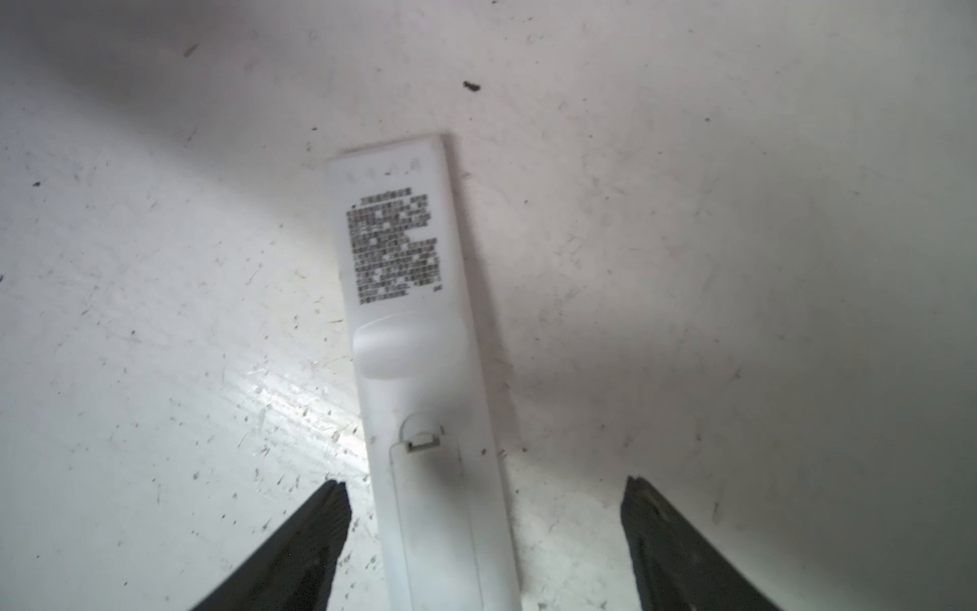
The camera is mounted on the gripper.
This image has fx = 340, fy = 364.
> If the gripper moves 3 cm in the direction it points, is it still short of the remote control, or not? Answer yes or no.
Yes
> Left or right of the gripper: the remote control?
Left
